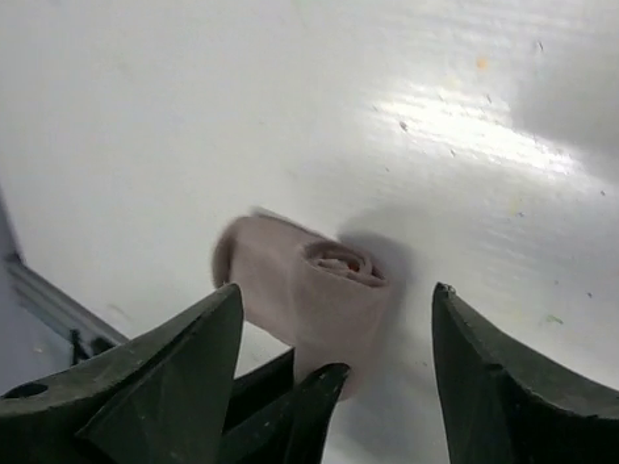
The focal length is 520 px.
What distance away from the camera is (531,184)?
0.622 feet

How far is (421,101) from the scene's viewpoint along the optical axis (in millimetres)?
207

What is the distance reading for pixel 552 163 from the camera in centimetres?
18.1

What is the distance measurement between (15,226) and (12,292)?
0.126 meters

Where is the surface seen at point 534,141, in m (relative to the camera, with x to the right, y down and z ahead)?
(0.082, -0.033, 0.182)

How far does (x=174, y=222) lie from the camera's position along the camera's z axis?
1.228 ft

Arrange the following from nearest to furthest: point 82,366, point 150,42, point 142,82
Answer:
point 82,366 → point 150,42 → point 142,82

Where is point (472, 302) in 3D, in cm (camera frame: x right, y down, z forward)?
(7.4, 3.2, 23.0)

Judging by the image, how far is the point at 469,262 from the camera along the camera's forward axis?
22.2cm

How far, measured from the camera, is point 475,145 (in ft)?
0.653

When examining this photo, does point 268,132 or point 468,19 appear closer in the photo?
point 468,19

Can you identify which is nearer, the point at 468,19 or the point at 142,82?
the point at 468,19

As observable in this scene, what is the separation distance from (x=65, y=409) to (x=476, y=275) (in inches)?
7.39

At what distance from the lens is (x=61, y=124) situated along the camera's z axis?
0.428 metres

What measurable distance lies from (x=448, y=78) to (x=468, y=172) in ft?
0.126

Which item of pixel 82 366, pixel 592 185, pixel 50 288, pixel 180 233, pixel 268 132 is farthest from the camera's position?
pixel 50 288

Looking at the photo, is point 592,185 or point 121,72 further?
point 121,72

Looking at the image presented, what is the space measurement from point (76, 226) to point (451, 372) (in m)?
0.454

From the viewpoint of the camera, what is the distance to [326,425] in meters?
0.265

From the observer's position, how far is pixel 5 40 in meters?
0.433

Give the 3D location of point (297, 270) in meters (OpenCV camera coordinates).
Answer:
(-0.005, 0.018, 0.251)

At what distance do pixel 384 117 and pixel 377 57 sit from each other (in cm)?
2.5

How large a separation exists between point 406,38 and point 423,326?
5.38 inches
